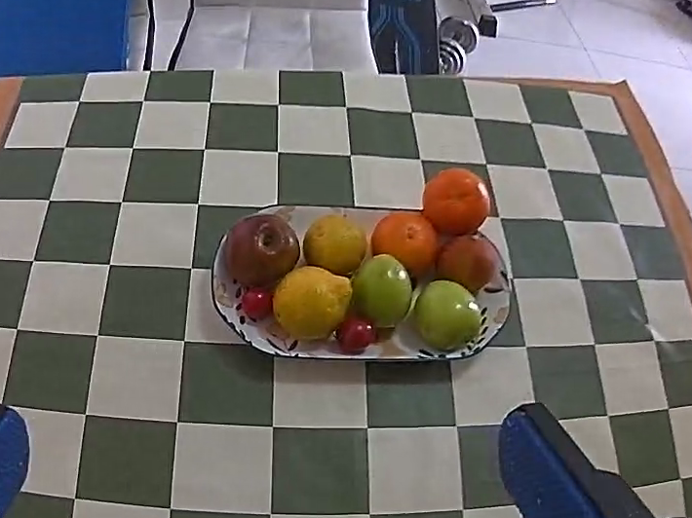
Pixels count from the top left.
What's the actual width across the dark red apple at column 262, row 247? A rough figure will do. Don't use digits.

six centimetres

If I drew a straight line from the dark red apple at column 262, row 247 to the oval patterned plate at column 494, row 324, how long would it be? A rough figure will do. Don't use digits.

twenty-two centimetres

